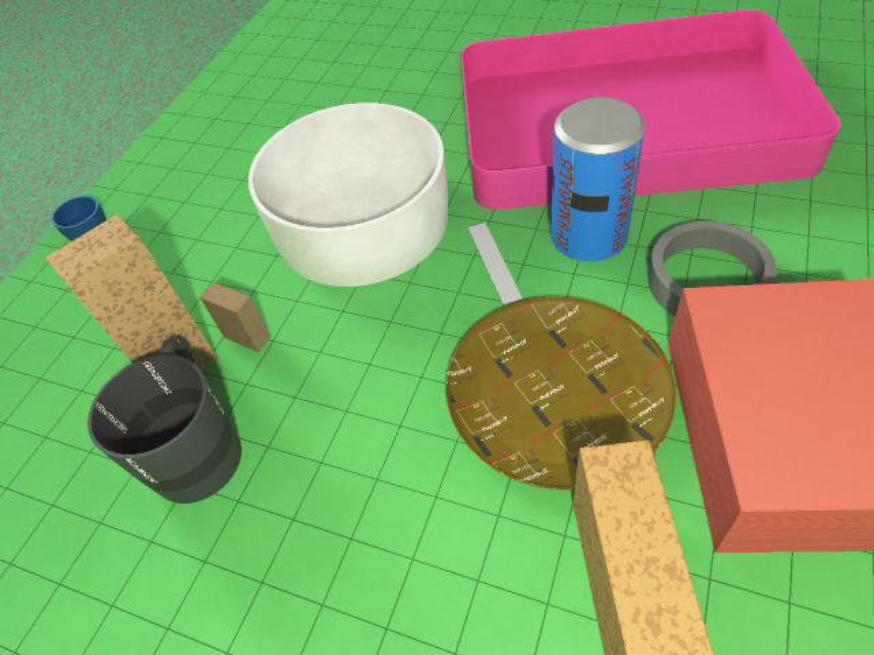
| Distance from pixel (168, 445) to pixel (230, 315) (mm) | 137 |
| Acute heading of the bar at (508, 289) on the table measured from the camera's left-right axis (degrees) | 74 |
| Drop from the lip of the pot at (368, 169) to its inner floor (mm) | 67 |
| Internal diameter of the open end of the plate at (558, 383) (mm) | 162 |
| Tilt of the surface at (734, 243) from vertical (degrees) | 0 |
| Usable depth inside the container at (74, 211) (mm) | 19 |
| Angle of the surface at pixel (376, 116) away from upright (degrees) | 0 |
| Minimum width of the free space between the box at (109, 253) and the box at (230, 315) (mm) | 15 |
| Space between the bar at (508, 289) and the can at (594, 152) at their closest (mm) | 46 |
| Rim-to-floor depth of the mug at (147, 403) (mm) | 79 |
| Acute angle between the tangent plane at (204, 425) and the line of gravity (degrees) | 1 |
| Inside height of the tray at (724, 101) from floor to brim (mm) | 43 |
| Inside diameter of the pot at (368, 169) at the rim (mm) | 164 |
